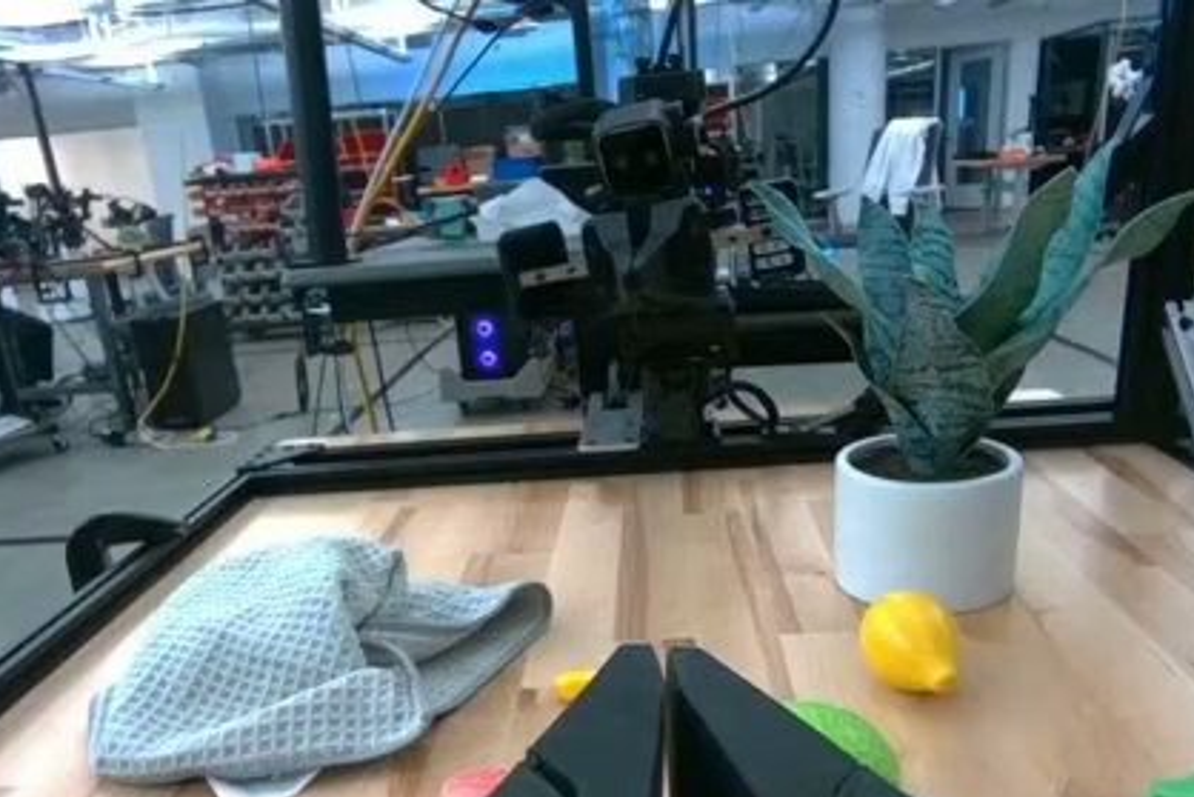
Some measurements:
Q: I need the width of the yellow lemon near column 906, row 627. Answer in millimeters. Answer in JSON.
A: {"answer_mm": 41}
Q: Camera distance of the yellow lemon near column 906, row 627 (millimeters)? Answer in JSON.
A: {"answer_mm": 419}
